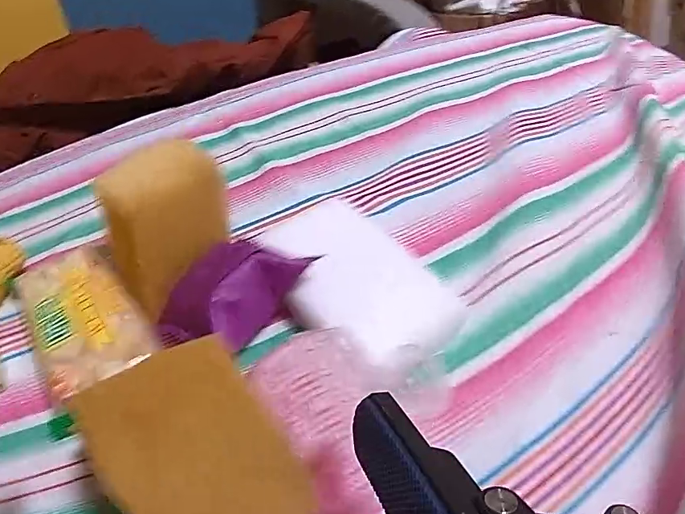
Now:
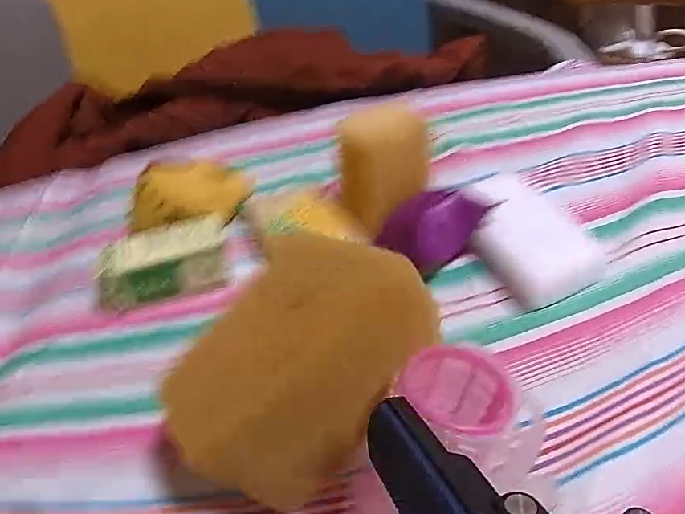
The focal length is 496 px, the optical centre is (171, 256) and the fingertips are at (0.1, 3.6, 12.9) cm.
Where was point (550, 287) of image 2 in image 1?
[393, 357]
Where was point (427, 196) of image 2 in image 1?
[224, 252]
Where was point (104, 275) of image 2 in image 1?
out of view
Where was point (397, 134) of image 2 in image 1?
[174, 187]
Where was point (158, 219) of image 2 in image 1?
out of view
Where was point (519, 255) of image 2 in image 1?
[349, 320]
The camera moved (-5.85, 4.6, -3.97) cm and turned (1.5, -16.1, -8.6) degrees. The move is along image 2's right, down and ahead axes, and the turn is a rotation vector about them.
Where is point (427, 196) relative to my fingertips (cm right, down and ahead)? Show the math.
In image 1: (224, 252)
Lens distortion: too large to triangulate
Depth by eye ≈ 23.7 cm
Right of the camera ≈ 13.6 cm
Down from the camera ≈ -3.2 cm
From the fingertips = (right, down, depth) - fingertips = (13.6, -3.2, 23.7) - (0.1, 3.6, 12.9) = (13.5, -6.8, 10.8) cm
If I closed now, would that point be between the fingertips? no
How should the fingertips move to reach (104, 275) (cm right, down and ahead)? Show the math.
In image 1: out of view, so can't triangulate
Depth by eye ≈ 26.6 cm
Right of the camera = (x - centre x) × depth / focal length = (104 - 171) × 26.6 / 496 = -3.6 cm
Down from the camera = (y - centre y) × depth / focal length = (275 - 256) × 26.6 / 496 = 1.0 cm
From the fingertips = (right, down, depth) - fingertips = (-3.6, 1.0, 26.6) - (0.1, 3.6, 12.9) = (-3.7, -2.6, 13.7) cm
If I closed now, would that point be between the fingertips? no
